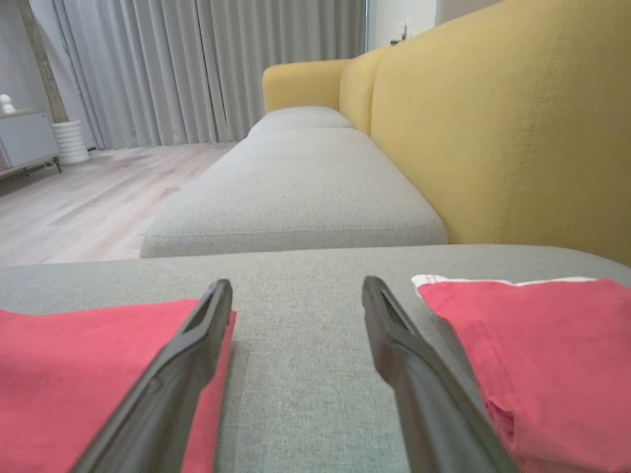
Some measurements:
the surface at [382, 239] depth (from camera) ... 0.54 meters
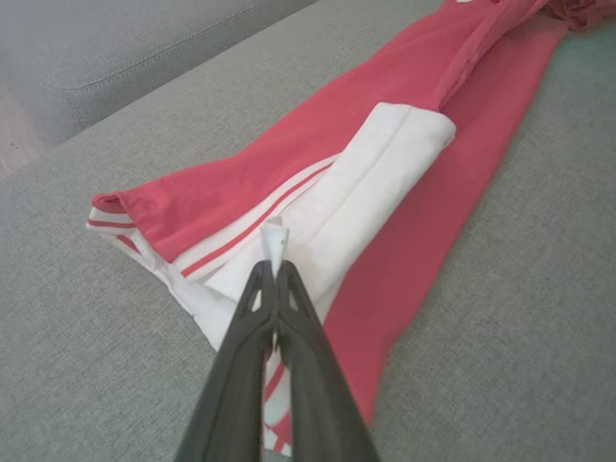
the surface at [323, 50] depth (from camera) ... 0.31 meters
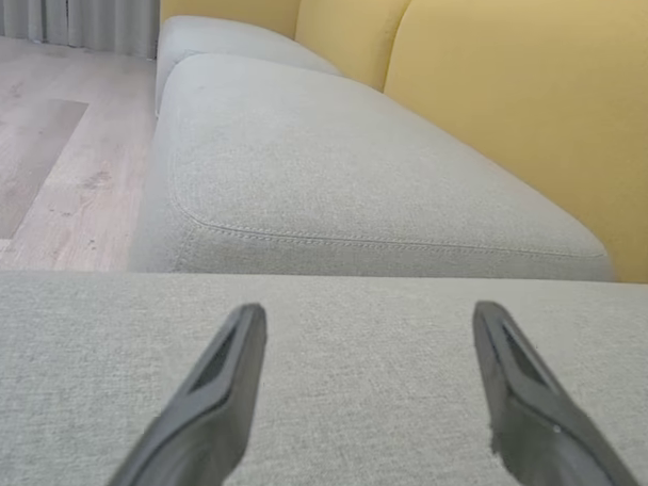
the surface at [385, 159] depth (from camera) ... 0.67 meters
